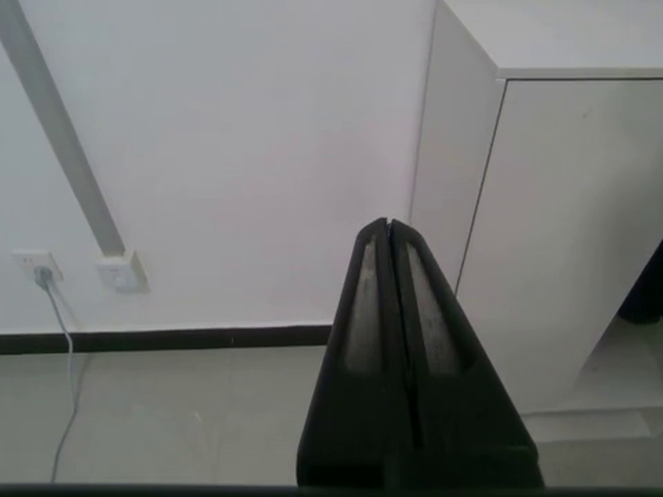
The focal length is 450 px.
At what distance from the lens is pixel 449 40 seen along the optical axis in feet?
1.726

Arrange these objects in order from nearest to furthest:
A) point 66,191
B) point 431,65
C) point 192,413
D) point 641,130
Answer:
point 641,130 < point 431,65 < point 66,191 < point 192,413

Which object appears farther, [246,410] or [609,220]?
[246,410]

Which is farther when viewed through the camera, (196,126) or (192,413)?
(192,413)

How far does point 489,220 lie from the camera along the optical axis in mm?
478

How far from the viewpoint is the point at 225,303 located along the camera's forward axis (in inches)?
37.97

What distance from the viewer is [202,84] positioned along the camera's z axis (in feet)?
2.172

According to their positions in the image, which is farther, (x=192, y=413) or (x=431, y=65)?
(x=192, y=413)

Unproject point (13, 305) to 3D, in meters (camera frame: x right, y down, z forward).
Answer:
(-0.662, 0.119, 0.962)

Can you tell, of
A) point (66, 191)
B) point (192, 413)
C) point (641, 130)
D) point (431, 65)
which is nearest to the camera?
point (641, 130)

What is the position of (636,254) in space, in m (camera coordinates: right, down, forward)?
(0.378, 0.007, 0.540)

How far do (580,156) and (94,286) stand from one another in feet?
2.915

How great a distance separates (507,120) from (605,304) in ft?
1.173

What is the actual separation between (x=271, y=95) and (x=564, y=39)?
0.402m

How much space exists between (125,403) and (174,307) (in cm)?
23.5

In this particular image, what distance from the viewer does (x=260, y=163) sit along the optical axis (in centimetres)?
74.6

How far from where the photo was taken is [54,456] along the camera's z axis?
907 mm

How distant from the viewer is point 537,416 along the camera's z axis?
0.903 meters

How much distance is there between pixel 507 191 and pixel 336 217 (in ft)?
1.330

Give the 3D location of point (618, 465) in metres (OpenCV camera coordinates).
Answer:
(0.576, 0.438, 0.871)

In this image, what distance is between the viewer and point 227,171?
0.756 m

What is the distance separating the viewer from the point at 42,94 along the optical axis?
26.01 inches

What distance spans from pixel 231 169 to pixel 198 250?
19.7cm
